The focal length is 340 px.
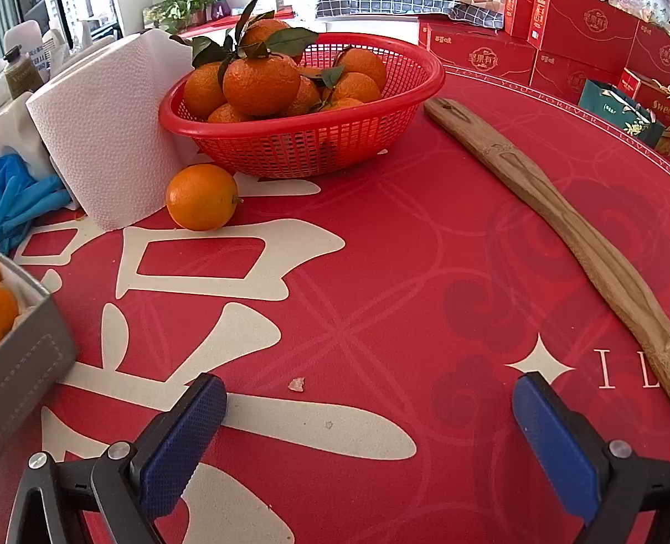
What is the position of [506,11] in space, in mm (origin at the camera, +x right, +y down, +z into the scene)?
(658, -1072, 942)

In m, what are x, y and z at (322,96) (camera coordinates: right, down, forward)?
(-0.009, -0.103, 0.182)

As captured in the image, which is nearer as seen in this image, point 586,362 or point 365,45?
point 586,362

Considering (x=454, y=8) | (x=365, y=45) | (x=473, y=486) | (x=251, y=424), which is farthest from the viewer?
(x=454, y=8)

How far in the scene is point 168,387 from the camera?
4.61 inches

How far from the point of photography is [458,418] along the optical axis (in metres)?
0.102

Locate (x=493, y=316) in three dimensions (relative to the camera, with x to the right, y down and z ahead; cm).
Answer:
(6.3, 1.8, 12.4)

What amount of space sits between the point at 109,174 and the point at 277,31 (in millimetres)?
121

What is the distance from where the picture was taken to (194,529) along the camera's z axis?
8.4 cm

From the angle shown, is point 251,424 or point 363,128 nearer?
point 251,424

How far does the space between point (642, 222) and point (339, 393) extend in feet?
0.693

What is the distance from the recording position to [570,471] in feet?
0.187

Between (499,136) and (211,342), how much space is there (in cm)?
20.3

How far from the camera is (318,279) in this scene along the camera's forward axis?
142 millimetres

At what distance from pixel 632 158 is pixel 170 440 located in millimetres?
347

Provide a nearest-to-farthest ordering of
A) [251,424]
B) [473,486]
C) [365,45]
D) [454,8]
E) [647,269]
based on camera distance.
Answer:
[473,486], [251,424], [647,269], [365,45], [454,8]

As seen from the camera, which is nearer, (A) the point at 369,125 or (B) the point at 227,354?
(B) the point at 227,354

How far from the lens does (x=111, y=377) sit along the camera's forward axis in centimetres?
12.0

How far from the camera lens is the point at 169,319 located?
0.136 m

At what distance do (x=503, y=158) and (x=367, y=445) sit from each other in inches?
6.66

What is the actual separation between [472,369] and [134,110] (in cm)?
19.7

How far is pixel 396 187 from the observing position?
0.571ft

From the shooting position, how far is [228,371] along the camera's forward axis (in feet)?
0.393
